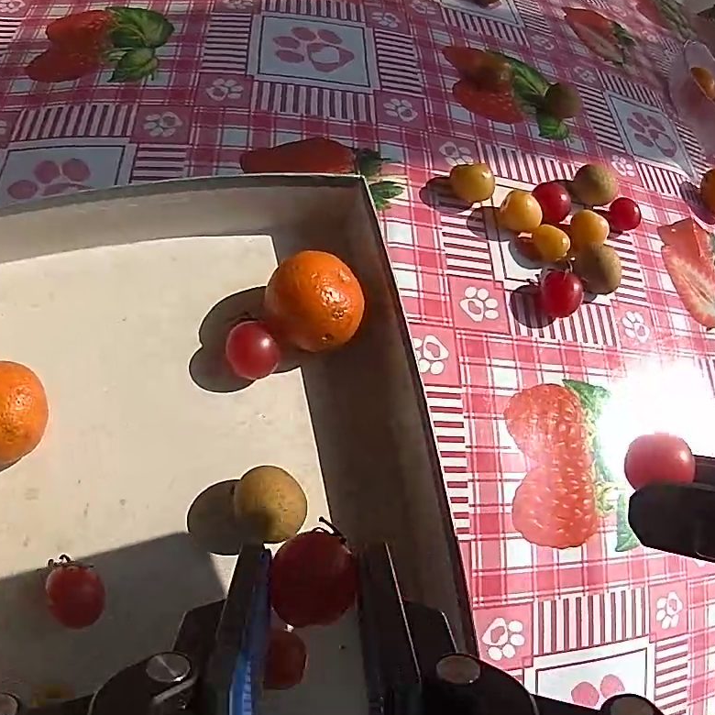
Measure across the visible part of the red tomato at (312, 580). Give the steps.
True span ≈ 2.1 cm
Opposite edges: (309, 531), (316, 625)
Span in the image = √((316 − 309)² + (625 − 531)²) = 94 px
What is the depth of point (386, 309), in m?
0.22
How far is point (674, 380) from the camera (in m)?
0.27
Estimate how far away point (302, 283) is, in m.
0.20
